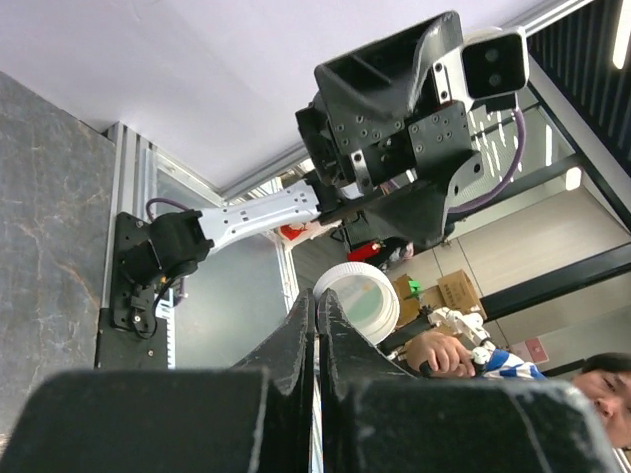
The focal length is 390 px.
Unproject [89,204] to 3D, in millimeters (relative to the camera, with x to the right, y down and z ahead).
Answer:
(-348, -49, 606)

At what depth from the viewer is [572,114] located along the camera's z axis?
3.796m

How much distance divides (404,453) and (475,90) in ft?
1.046

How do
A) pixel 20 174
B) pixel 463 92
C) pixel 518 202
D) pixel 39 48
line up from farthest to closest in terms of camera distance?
pixel 518 202 > pixel 39 48 > pixel 20 174 > pixel 463 92

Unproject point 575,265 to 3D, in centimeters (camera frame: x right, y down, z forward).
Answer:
(245.0, 27.3, 361.7)

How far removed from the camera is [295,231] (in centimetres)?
112.2

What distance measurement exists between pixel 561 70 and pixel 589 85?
42.2 centimetres

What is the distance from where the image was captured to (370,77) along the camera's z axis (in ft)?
0.735

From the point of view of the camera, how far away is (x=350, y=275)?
0.151 meters

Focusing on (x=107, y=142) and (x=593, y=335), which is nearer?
(x=107, y=142)

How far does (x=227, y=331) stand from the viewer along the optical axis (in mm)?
765

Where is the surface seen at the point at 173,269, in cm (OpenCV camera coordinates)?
(-20.0, 4.6, 55.4)

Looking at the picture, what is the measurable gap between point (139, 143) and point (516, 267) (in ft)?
12.930

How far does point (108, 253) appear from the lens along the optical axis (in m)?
0.597

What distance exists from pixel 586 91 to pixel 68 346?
4.426 m

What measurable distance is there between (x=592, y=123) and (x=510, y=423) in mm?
4587

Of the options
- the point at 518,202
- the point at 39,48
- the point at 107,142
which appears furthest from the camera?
the point at 518,202

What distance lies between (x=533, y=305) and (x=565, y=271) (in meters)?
0.441

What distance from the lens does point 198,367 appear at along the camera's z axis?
0.657 meters

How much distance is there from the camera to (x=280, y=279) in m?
1.055

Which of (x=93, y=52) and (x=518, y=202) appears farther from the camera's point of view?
(x=518, y=202)

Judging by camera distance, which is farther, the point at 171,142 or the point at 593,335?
the point at 593,335

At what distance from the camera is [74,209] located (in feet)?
1.894
